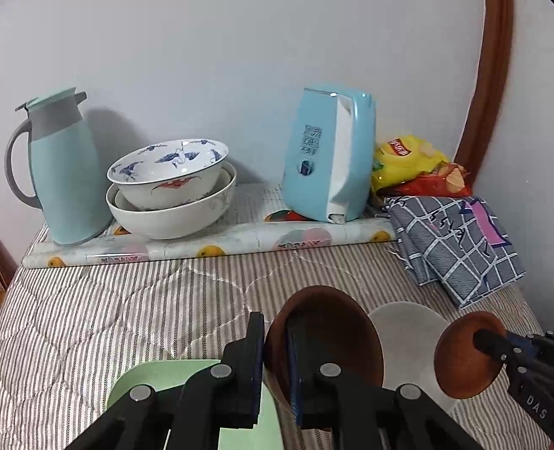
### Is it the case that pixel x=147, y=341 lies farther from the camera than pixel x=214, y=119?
No

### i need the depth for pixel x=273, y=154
485 mm

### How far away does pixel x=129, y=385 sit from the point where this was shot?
164 mm

